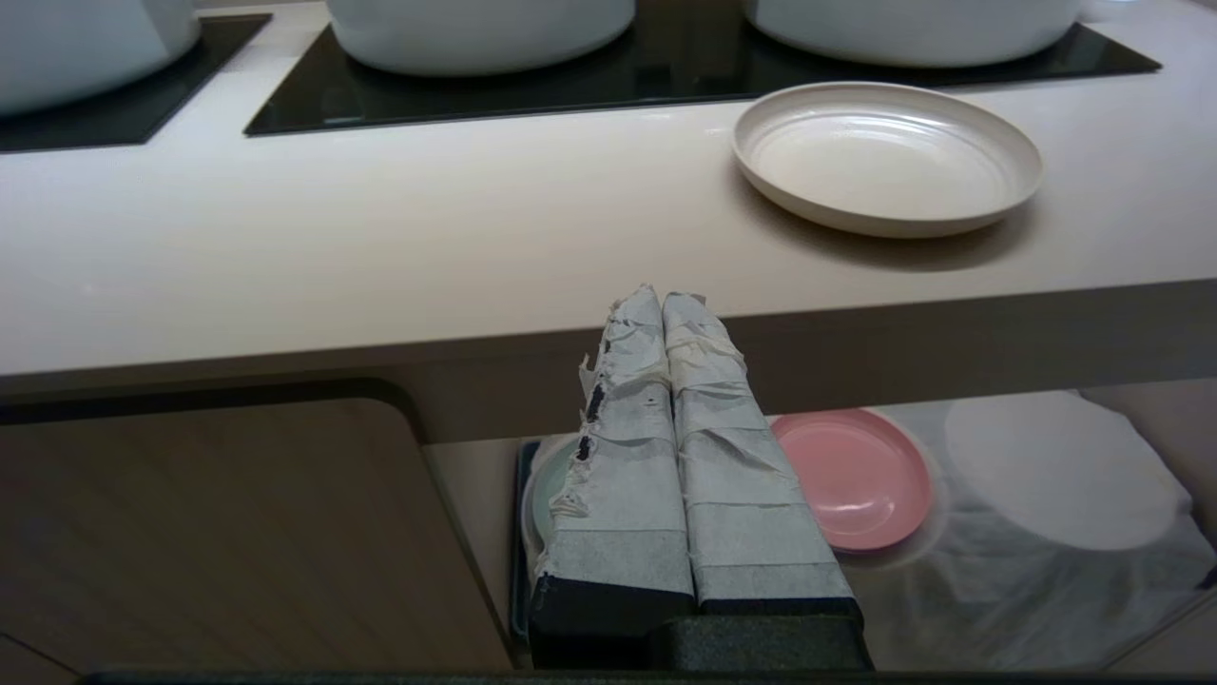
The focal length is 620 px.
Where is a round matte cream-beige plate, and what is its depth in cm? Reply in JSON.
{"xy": [894, 163], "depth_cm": 44.0}
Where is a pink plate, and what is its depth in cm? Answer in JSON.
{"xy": [856, 458], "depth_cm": 73.9}
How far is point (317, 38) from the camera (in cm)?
67.2
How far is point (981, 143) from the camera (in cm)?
43.4
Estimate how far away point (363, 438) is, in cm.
37.6
